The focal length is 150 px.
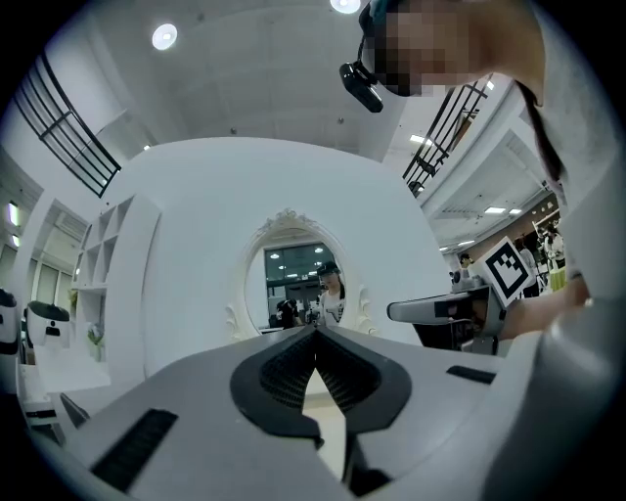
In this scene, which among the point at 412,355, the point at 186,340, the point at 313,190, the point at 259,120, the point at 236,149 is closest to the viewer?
the point at 412,355

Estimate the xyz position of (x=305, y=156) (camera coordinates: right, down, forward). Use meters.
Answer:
(-0.043, -0.721, 0.995)

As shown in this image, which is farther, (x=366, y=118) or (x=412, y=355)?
(x=366, y=118)

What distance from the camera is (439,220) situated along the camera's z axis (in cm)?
237.8

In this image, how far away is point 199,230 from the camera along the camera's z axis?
0.740 m

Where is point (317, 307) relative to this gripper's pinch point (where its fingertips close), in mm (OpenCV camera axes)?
(18, 195, 523)

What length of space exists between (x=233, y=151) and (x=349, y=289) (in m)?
1.380

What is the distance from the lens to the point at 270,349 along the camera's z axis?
7.1cm

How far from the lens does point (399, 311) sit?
17.7 cm

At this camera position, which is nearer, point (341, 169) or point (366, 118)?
point (341, 169)

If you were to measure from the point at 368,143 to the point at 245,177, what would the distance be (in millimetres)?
4388

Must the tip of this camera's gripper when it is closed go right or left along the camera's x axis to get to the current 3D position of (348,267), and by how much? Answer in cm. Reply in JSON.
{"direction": "right", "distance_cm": 15.6}

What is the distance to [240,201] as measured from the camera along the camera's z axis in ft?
2.675

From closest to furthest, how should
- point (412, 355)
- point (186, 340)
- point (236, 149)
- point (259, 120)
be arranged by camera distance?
point (412, 355)
point (186, 340)
point (236, 149)
point (259, 120)

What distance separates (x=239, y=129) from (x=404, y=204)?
446.1cm

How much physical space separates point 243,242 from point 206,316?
40.5 centimetres

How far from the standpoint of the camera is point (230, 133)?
10.034 feet

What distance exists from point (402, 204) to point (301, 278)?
79.6 cm

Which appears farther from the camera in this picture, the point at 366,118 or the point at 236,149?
the point at 366,118

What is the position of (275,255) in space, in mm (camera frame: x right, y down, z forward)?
(-177, 19, 711)

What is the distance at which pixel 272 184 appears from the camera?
867 millimetres

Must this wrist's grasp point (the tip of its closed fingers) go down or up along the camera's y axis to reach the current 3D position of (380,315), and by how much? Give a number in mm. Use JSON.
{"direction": "down", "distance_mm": 234}

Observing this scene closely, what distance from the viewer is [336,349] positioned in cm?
7.9

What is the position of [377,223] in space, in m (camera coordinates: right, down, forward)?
(0.369, -0.160, 0.782)

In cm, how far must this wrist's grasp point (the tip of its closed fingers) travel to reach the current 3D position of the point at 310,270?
58.5

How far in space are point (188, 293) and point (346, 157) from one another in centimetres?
136.4

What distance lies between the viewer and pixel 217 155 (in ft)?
3.340
